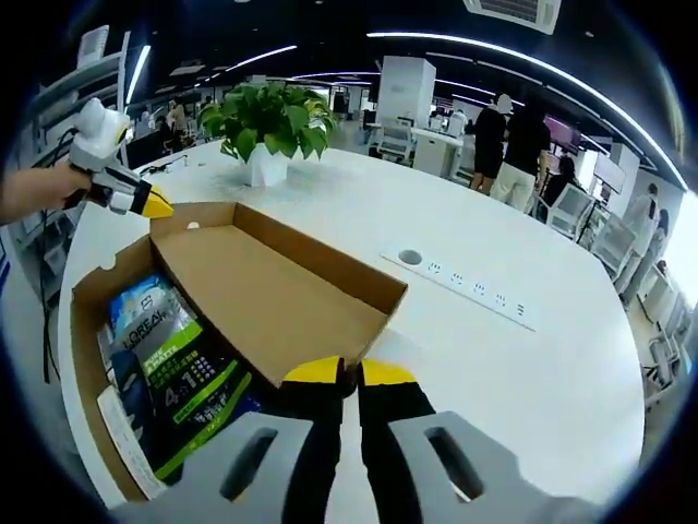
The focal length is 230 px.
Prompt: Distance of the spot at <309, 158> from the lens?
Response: ~85.2 centimetres.

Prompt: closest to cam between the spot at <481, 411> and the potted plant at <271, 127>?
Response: The spot at <481, 411>.

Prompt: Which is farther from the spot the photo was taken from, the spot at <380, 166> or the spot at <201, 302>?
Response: The spot at <380, 166>.

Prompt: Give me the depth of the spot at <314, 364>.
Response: ~10.1 centimetres.

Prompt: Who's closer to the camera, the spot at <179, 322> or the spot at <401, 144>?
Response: The spot at <179, 322>.

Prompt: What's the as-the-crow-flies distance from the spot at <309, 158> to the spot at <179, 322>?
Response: ~82.8 centimetres.

